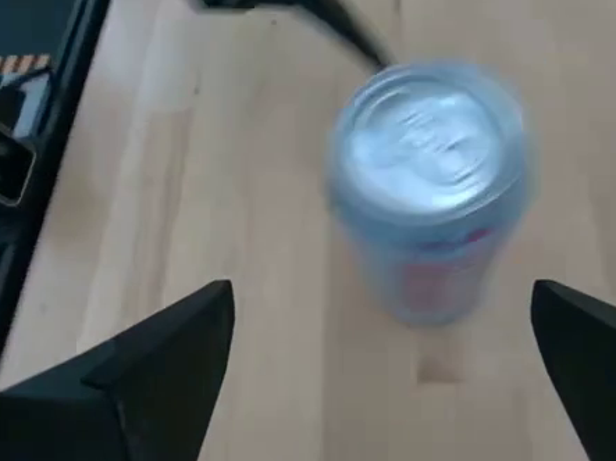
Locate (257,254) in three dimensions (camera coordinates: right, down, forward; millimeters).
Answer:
(-27, 14, 258)

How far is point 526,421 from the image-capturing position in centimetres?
19.5

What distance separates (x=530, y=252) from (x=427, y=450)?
0.11 m

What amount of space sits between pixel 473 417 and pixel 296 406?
83mm

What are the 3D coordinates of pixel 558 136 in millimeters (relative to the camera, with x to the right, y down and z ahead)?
(138, -52, 240)

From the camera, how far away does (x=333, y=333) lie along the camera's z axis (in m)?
0.23

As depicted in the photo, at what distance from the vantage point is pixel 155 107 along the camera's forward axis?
0.32m

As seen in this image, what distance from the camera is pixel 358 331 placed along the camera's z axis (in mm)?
229

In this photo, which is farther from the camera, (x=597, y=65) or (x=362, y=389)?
(x=597, y=65)

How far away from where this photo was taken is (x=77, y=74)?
35.2cm

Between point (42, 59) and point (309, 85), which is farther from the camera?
point (42, 59)

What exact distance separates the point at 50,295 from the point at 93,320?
36 mm

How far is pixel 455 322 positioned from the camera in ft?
0.72

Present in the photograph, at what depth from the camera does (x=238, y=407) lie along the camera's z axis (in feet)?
0.75

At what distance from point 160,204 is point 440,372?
0.623 feet

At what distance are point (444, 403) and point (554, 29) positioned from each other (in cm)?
23.0

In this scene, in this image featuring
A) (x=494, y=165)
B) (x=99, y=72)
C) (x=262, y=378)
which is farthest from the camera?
(x=99, y=72)

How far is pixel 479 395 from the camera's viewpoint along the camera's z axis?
20.4 cm

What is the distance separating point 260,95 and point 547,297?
0.794 ft

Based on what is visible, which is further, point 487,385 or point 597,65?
point 597,65

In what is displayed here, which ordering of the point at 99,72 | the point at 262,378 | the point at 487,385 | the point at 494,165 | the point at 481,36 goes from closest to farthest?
the point at 494,165 → the point at 487,385 → the point at 262,378 → the point at 481,36 → the point at 99,72

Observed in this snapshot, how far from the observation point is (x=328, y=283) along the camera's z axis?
242mm

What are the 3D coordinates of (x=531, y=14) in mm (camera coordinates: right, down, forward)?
(141, -136, 274)
